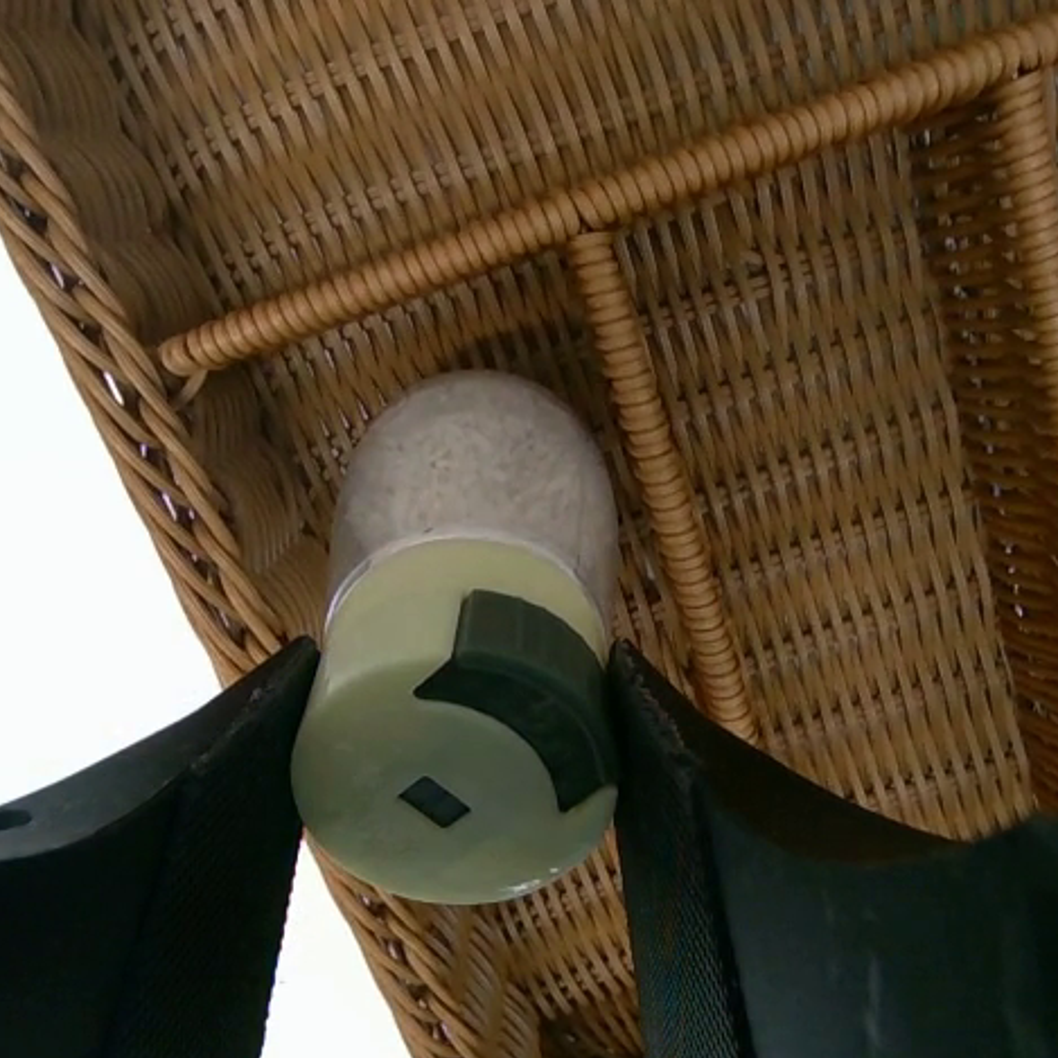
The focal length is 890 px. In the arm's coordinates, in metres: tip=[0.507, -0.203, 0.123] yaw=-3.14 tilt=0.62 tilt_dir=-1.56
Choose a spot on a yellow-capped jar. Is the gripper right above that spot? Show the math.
Yellow-capped jar: at (470, 486)
Where the gripper would land: (460, 648)
Offset right in the picture ≈ 0.002 m
Offset up in the picture ≈ 0.027 m
Picture right, in the arm's axes = (cos(yaw), sin(yaw)) = (cos(-3.14), sin(-3.14)) = (-1.000, -0.002)
Picture up, in the arm's axes = (-sin(yaw), cos(yaw)) = (0.002, -1.000)
Move = offset right × picture right + offset up × picture up = 0.002 × (-1.000, -0.002) + 0.027 × (0.002, -1.000) = (-0.002, -0.027) m
Goal = tip + move = (0.507, -0.203) + (-0.002, -0.027) = (0.505, -0.230) m
Length of the move = √((-0.002)² + (-0.027)²) = 0.027 m
Lined up (within 0.02 m)? 0.027 ≥ 0.02, so no
